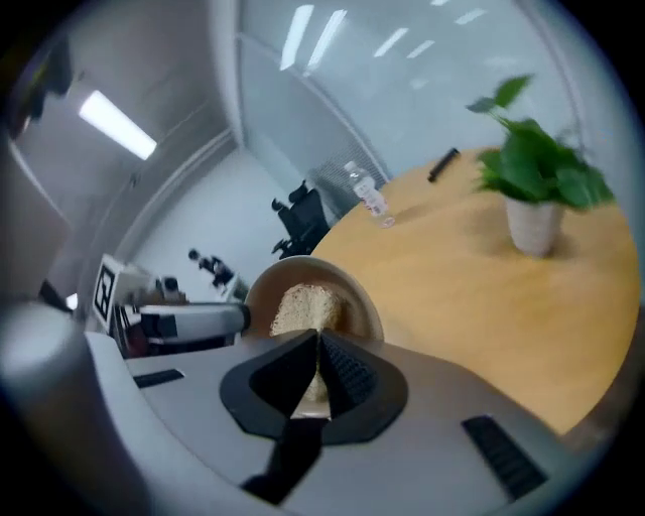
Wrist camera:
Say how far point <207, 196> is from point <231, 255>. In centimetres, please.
About 126.2cm.
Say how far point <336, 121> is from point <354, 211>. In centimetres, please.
About 70.5cm.
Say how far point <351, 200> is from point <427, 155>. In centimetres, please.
About 98.1cm.
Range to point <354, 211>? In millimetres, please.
About 802mm.
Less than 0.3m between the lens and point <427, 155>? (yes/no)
No.
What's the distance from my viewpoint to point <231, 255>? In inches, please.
About 107.6in.
